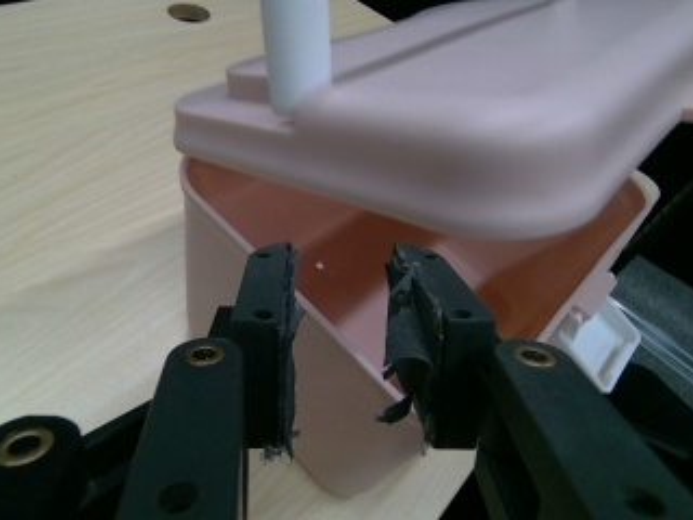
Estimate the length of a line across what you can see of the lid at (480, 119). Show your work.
Physical size ≈ 18.5 cm
Edge pixels: (176, 119), (681, 119)
Apparent size = 681 − 176 = 505 px
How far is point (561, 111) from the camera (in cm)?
11.7
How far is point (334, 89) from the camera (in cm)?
14.0
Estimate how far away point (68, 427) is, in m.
0.06
